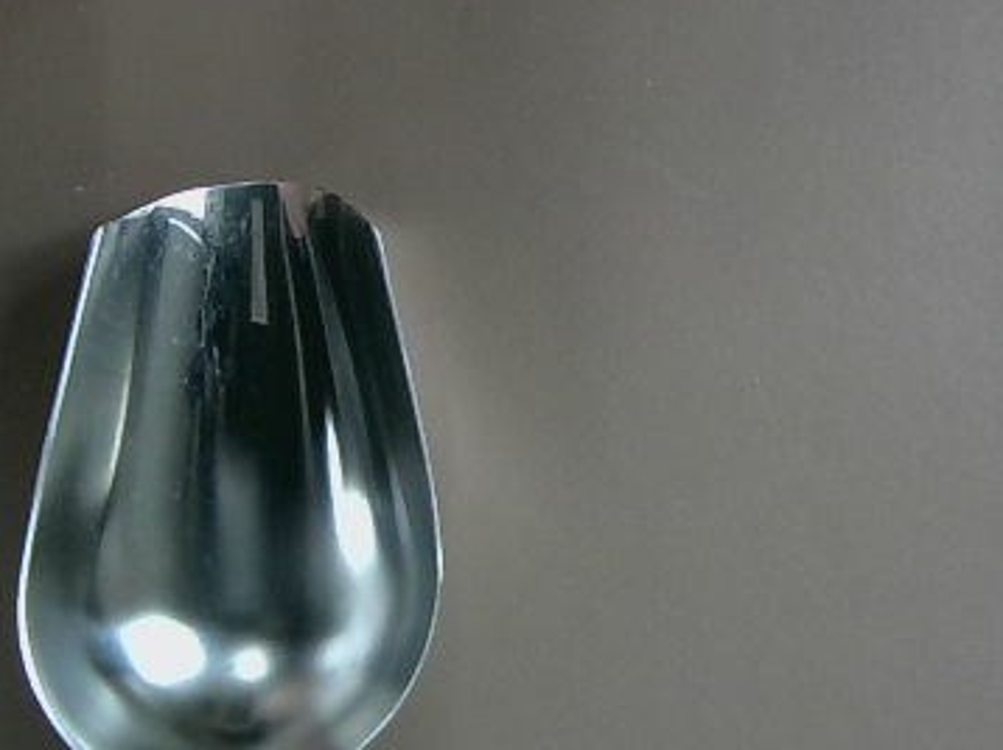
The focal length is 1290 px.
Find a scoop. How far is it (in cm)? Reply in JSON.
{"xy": [236, 510], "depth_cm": 31.9}
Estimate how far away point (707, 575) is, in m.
0.349
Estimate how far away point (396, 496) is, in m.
0.324
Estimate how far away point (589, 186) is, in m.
0.345
